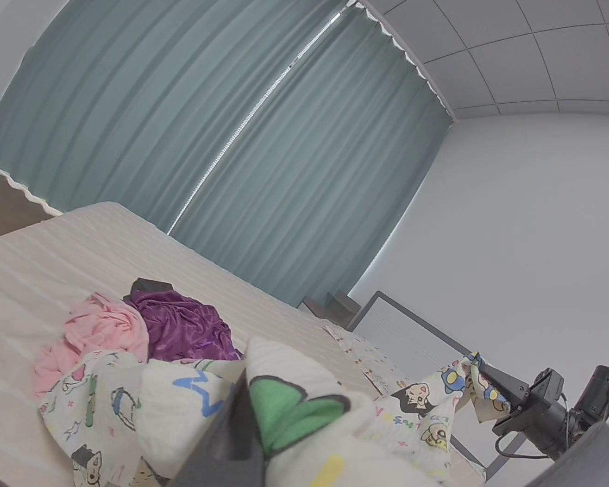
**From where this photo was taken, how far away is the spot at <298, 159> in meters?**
1.72

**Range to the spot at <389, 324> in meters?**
1.75

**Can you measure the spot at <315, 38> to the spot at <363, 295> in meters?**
2.17

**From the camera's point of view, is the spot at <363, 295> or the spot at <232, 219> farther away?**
spot at <363, 295>

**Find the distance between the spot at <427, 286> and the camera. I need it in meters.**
1.72

